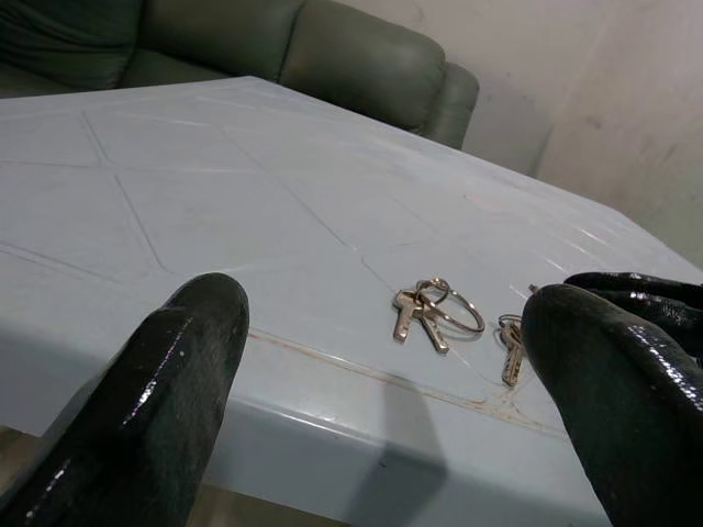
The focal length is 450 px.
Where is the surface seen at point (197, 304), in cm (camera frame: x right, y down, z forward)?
(-3.0, 0.8, 8.3)

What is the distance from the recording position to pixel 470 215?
0.44 m

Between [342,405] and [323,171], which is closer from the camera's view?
[342,405]

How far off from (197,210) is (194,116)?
21.3 centimetres

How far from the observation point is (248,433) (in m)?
0.15

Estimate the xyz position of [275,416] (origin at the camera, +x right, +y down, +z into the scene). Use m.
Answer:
(-0.028, 0.052, 0.150)

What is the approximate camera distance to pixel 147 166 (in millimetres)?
277

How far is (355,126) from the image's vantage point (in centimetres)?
67.7

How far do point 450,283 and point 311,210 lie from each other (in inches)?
4.19

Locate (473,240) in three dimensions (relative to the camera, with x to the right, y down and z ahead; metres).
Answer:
(0.097, -0.018, 0.371)

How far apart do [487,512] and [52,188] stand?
0.780 feet

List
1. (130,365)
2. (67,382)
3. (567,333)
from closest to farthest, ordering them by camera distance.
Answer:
(130,365), (567,333), (67,382)

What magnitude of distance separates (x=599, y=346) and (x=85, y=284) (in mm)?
164

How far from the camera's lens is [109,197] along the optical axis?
8.84 inches

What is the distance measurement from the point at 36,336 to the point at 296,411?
8.8cm

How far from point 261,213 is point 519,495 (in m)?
0.20

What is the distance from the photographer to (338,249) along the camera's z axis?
264 mm

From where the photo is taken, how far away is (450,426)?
0.17 m

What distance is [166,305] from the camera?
0.08m

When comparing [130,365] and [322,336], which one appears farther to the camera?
[322,336]

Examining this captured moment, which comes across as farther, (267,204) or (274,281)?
(267,204)

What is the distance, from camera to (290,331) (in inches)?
7.12

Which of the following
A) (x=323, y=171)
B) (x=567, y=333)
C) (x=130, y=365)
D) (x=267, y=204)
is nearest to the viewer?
(x=130, y=365)
